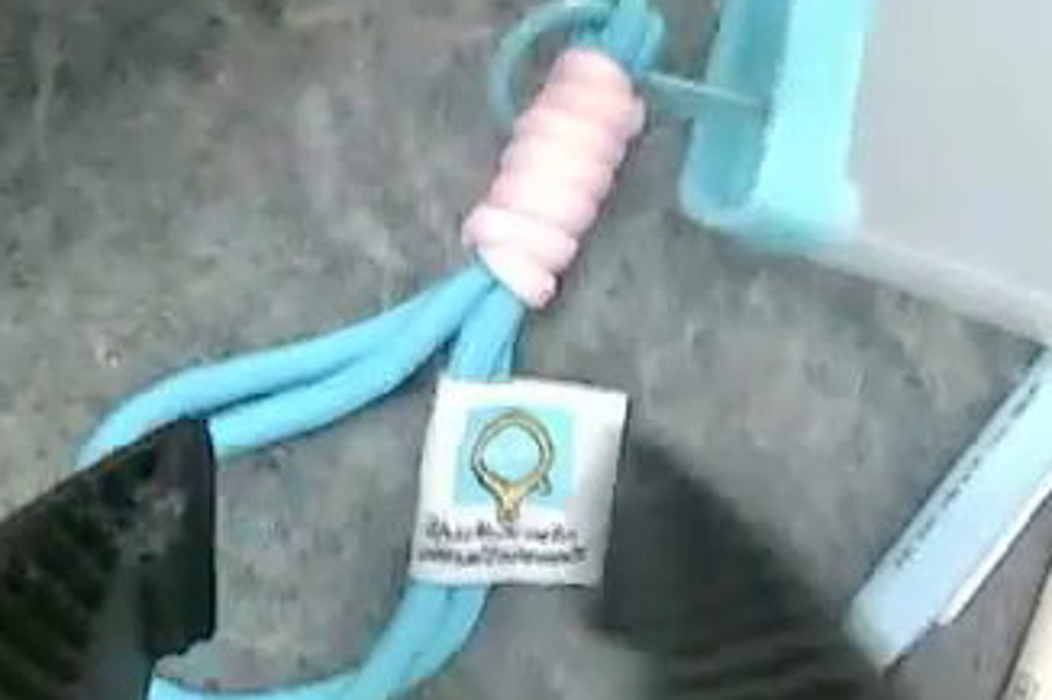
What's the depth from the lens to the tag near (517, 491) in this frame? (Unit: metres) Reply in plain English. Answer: The tag near (517, 491) appears at a camera distance of 0.208 m.
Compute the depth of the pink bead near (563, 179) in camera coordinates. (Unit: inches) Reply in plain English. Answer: Looking through the camera, the pink bead near (563, 179) is about 8.1 in away.
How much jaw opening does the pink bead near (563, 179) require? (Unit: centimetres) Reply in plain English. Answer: The breadth of the pink bead near (563, 179) is about 1.5 cm.
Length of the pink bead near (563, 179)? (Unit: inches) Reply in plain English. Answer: Judging from the image, the pink bead near (563, 179) is about 1.4 in long.
